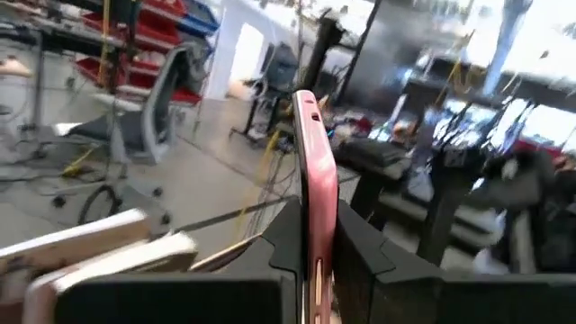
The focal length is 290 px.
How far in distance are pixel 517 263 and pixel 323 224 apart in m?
0.336

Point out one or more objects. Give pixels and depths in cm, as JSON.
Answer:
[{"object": "phone", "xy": [314, 188], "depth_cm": 8.1}]

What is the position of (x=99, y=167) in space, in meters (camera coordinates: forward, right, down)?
(2.299, -1.520, 0.024)

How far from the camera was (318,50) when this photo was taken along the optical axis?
39.98 inches

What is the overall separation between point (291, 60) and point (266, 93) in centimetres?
57.2

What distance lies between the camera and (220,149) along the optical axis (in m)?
3.673

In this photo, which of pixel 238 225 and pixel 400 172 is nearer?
pixel 400 172

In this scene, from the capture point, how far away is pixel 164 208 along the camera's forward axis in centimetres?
203.8

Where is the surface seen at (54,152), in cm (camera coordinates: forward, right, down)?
(227.3, -186.3, -9.7)

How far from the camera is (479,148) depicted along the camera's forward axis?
1.732 ft

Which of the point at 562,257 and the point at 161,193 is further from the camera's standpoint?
the point at 161,193

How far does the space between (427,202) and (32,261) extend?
0.870m

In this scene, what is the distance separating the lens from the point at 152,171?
100.92 inches

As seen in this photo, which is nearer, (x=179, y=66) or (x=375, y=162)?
(x=375, y=162)

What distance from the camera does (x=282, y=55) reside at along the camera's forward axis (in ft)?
13.549

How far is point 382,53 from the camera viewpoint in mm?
932

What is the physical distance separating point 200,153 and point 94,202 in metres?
1.548

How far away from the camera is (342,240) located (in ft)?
0.271
